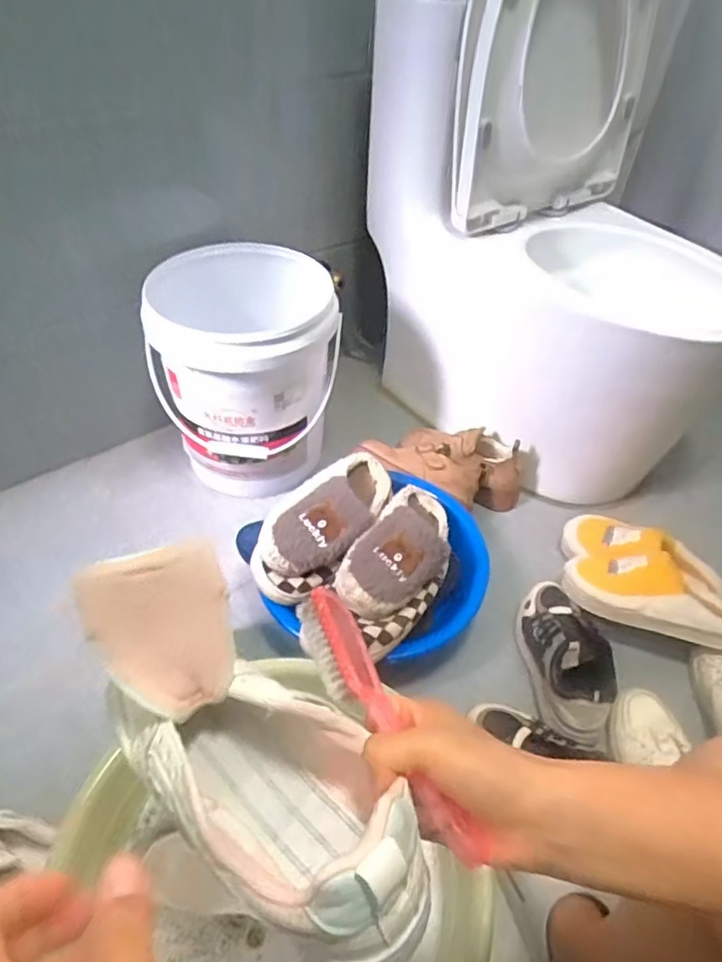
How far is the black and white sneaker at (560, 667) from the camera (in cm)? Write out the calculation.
Edges: (544, 581), (596, 752)
True span parallel to the image plane ≈ 25.2 cm
Span in the image = √((596 - 544)² + (752 - 581)²) = 179 px
Focal length ≈ 600 px
Depth = focal length × true span / span in the image = 600 × 25.2 / 179 = 84.5 cm
